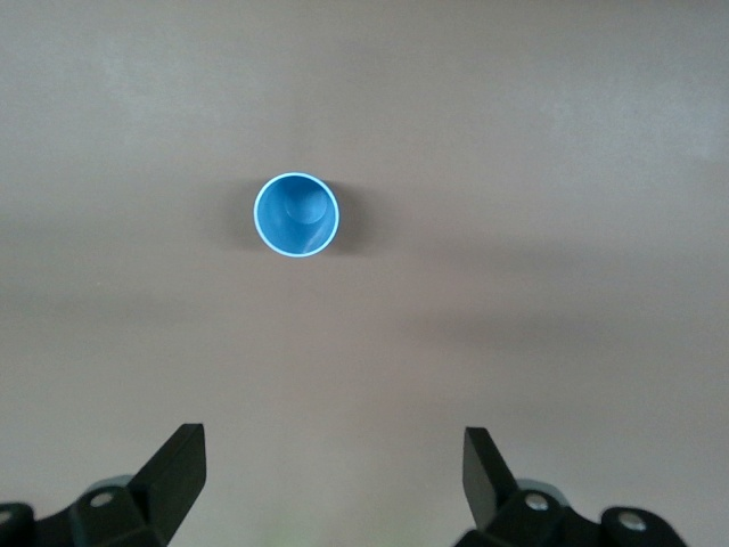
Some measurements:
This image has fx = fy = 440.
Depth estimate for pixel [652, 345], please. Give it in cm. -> Approx. 56.6 cm
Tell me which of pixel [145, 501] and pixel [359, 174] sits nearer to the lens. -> Pixel [145, 501]
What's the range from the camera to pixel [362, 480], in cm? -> Approx. 61.1 cm
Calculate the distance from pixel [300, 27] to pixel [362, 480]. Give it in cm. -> Approx. 57.0 cm
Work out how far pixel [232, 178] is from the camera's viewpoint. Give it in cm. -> Approx. 50.0 cm
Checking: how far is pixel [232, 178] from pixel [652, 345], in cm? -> Approx. 56.3 cm
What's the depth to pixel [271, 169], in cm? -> Approx. 49.9 cm
